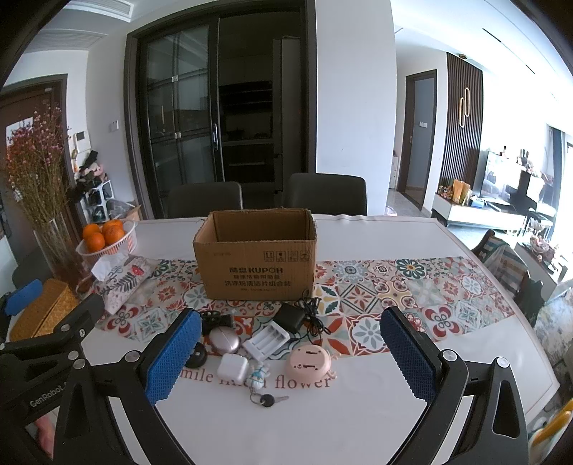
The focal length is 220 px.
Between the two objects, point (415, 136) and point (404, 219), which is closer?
point (404, 219)

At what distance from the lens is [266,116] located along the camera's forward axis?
7.677 feet

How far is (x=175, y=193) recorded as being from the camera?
2.859 feet

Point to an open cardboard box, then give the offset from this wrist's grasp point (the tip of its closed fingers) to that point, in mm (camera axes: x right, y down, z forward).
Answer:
(256, 264), offset (-62, -3, 272)

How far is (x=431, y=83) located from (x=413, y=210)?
2048mm

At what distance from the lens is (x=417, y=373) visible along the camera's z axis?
0.067 metres

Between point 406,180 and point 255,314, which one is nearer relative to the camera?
point 255,314

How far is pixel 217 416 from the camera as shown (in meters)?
0.248

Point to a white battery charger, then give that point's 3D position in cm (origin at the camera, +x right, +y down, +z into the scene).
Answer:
(266, 339), at (-4.1, 16.6, 36.8)

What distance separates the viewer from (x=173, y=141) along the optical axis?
1492 mm

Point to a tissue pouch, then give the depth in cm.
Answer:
[123, 281], 43.0 cm

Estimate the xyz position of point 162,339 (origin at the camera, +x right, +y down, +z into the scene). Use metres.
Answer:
(-0.054, 0.039, 0.077)

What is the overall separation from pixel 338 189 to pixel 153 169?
160.1 centimetres

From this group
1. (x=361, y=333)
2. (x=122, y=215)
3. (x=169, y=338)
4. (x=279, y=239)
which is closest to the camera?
(x=169, y=338)

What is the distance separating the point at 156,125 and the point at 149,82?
0.417 m

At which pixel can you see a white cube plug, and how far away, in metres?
(233, 367), 0.300 metres

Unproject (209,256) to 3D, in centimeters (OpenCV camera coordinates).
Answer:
(-14.8, 1.8, 39.1)

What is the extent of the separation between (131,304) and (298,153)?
1596 mm

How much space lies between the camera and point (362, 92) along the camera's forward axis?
121.5 centimetres

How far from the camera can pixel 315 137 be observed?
140.3 cm

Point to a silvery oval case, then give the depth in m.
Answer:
[224, 339], 0.346 m

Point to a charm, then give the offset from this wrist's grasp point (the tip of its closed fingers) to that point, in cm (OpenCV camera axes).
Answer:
(258, 378), offset (-5.0, 16.5, 16.3)

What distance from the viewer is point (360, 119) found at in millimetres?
1324
